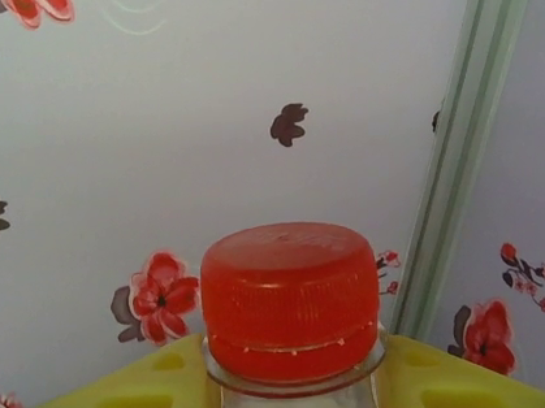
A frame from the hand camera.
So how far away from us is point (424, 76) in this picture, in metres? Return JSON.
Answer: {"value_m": 0.458}
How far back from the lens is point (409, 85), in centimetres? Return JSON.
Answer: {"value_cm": 45.9}
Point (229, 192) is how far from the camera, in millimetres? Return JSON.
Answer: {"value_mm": 476}
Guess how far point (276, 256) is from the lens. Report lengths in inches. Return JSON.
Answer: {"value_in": 3.3}
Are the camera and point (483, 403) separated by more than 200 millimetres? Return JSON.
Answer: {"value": false}
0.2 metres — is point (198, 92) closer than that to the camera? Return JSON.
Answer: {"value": false}
